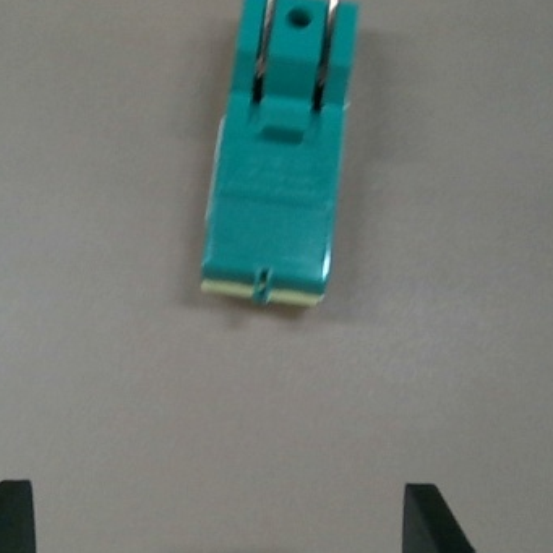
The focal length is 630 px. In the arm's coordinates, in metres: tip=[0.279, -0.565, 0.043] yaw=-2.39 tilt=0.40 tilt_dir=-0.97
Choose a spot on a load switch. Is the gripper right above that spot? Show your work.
Load switch: pixel (278, 159)
Spot straight below the gripper: (219, 510)
Gap right in the picture ~ 0.020 m
Gap up in the picture ~ 0.117 m
Picture right, in the arm's axes = (cos(yaw), sin(yaw)) = (cos(-2.39), sin(-2.39)) = (-0.731, -0.683)
Picture up, in the arm's axes = (-sin(yaw), cos(yaw)) = (0.683, -0.731)
Move = gap right * picture right + gap up * picture up = 0.020 * (-0.731, -0.683) + 0.117 * (0.683, -0.731) = (0.065, -0.099) m
New position = tip + move = (0.279, -0.565) + (0.065, -0.099) = (0.344, -0.664) m
Length of the move = sqrt(0.065**2 + (-0.099)**2) = 0.118 m
Lined up (within 0.02 m)? 0.118 >= 0.02, so no
